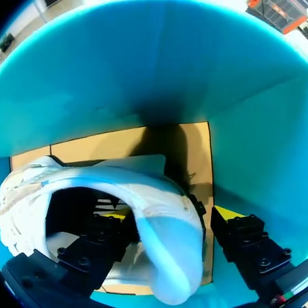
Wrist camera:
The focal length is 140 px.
pixel <158, 135> camera distance (cm) = 15
pixel <175, 87> depth from viewpoint (cm) = 6
nearest to cam (pixel <150, 137>|pixel <91, 226>) = pixel <91, 226>
lens-to-pixel <257, 86> distance (cm) = 5
pixel <165, 115> range from camera (cm) = 11
camera depth of pixel <174, 127> (cm) = 15
